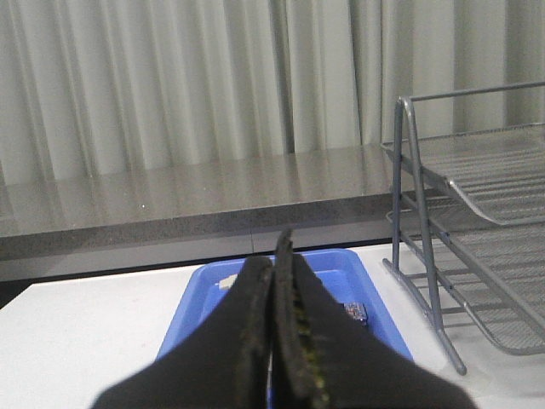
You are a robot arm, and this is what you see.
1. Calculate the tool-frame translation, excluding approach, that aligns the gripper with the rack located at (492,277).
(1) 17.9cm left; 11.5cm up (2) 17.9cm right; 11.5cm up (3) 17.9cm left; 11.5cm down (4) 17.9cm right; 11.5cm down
4
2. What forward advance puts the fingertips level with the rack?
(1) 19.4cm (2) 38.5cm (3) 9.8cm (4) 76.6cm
1
